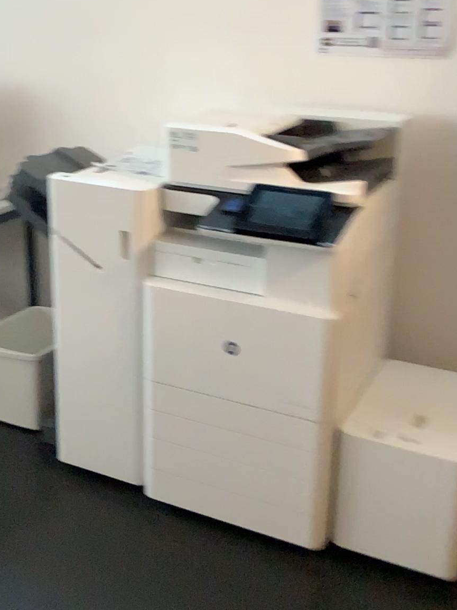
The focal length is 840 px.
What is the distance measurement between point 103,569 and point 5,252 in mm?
1635

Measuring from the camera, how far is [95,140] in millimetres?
3181

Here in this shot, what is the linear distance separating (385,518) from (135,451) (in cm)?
80

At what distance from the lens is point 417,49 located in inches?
102

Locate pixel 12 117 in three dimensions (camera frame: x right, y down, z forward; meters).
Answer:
(-0.87, -0.76, 3.32)

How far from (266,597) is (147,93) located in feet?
5.79

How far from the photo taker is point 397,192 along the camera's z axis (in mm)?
2374

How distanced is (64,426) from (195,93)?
1.25m

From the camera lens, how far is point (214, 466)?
8.20 ft

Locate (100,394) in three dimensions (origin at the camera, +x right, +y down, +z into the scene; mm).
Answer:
(-407, 284, 2658)

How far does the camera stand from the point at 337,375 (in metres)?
2.20

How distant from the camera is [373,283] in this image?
225 cm

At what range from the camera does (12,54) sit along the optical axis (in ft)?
10.6

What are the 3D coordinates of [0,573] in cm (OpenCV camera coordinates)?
(-63, 74, 235)

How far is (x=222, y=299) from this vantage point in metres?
2.28

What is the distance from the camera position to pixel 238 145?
90.9 inches
